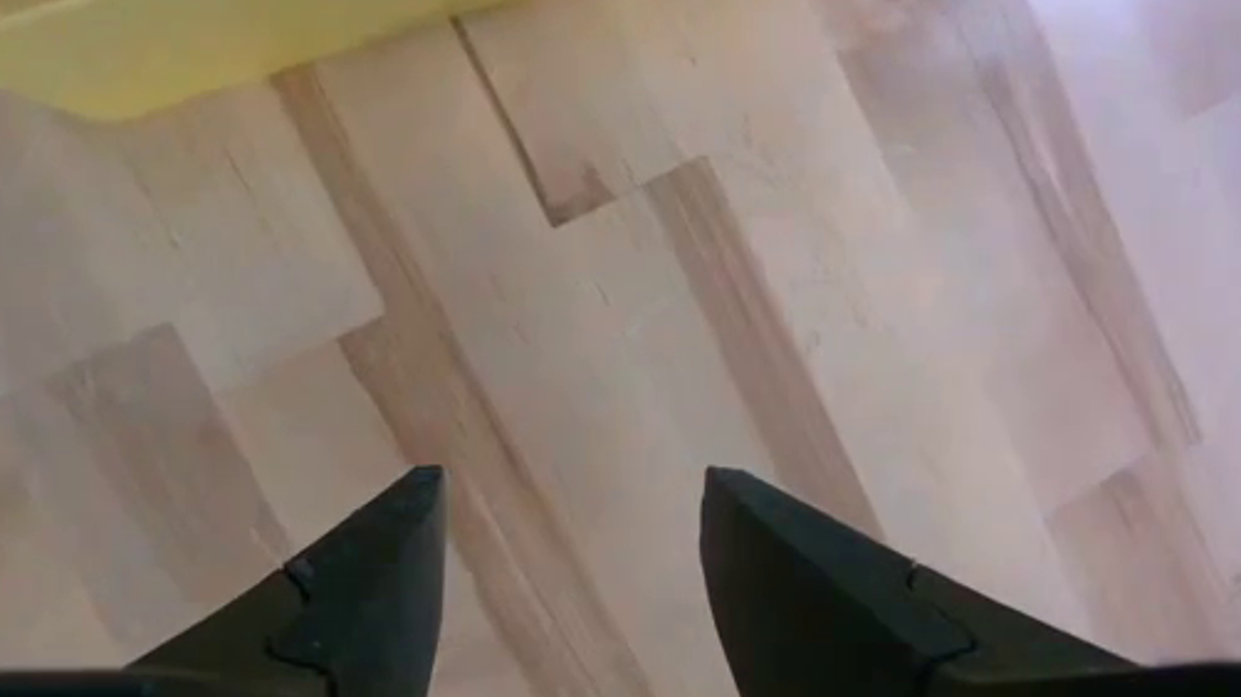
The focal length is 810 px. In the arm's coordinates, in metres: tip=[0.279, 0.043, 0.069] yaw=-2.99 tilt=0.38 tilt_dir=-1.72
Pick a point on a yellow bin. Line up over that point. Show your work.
Yellow bin: at (216, 13)
Going straight down, the gripper lands at: (515, 455)
Gap right in the image ≈ -0.057 m
Gap up in the image ≈ 0.081 m
Image right, in the arm's axes = (cos(yaw), sin(yaw)) = (cos(-2.99), sin(-2.99)) = (-0.989, -0.151)
Image up, in the arm's axes = (-sin(yaw), cos(yaw)) = (0.151, -0.989)
Move = gap right * image right + gap up * image up = -0.057 * (-0.989, -0.151) + 0.081 * (0.151, -0.989) = (0.069, -0.072) m
Target = tip + move = (0.279, 0.043) + (0.069, -0.072) = (0.348, -0.029) m
Length of the move = sqrt(0.069^2 + (-0.072)^2) = 0.100 m
Lined up to begin with (within 0.02 m)? 0.100 >= 0.02, so no
